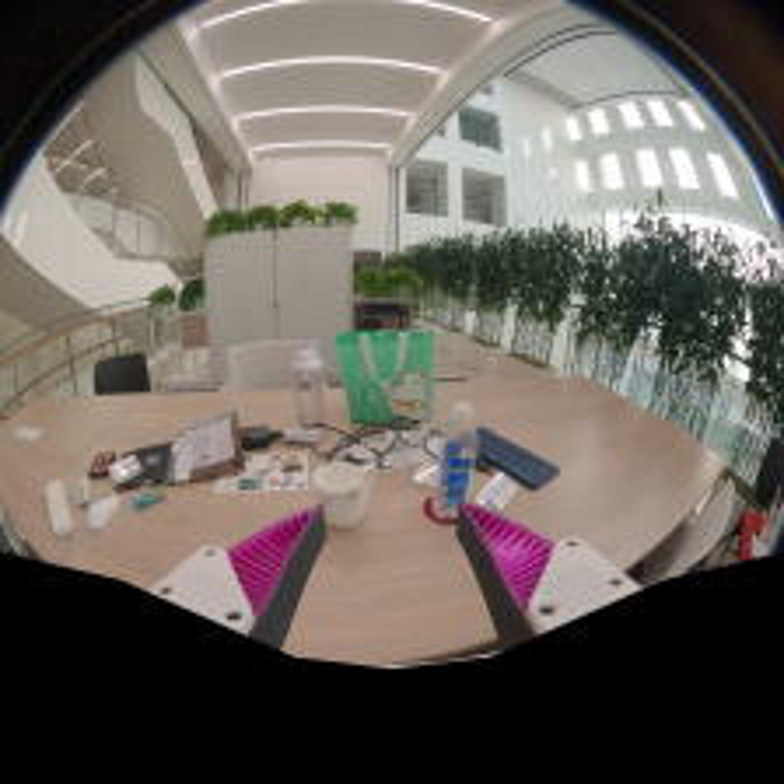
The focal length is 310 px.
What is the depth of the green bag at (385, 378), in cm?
85.2
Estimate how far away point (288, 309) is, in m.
2.888
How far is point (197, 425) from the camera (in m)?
0.742
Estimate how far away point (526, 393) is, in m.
1.186
